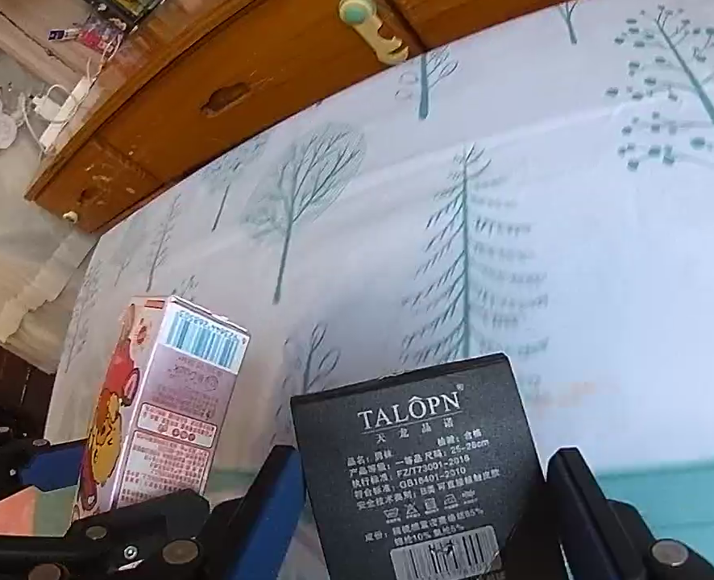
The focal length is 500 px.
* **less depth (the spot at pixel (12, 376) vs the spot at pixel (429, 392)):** The spot at pixel (429, 392).
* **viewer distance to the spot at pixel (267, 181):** 33 cm.
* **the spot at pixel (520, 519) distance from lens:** 10 cm.
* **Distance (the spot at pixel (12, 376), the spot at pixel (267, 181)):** 316 cm.
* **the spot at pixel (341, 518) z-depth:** 11 cm.
